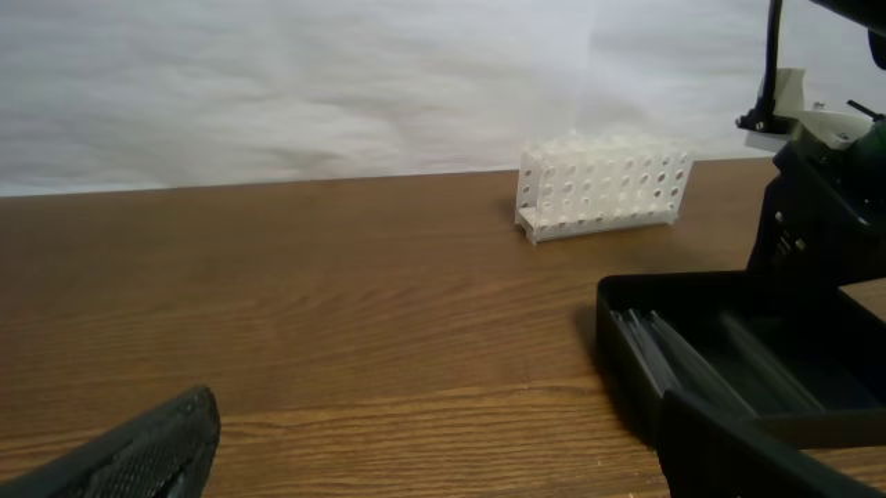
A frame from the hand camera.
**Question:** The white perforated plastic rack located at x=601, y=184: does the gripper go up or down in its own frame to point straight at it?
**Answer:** To aim directly at the white perforated plastic rack located at x=601, y=184, the end effector must shift, in its own frame, down.

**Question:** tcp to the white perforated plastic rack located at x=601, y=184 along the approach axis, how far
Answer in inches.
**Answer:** Along where the gripper points, the separation between its tips and the white perforated plastic rack located at x=601, y=184 is 15.1 in.

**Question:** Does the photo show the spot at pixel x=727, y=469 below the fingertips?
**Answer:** Yes.

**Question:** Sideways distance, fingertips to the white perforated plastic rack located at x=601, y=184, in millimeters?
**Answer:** Seen from the wrist camera, the white perforated plastic rack located at x=601, y=184 is offset from the fingertips by 149 mm to the right.

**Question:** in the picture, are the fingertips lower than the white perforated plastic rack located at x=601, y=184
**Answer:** Yes.

